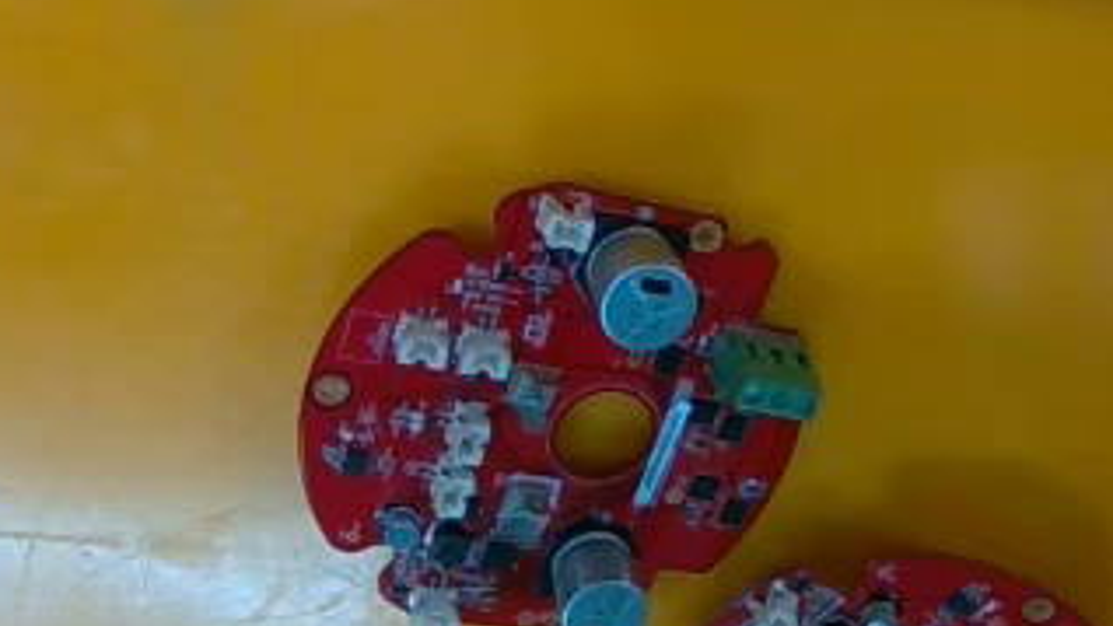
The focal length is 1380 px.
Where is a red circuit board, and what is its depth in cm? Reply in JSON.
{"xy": [369, 442], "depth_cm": 24.3}
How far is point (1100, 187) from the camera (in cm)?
24.4
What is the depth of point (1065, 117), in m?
0.239
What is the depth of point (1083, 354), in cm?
25.5
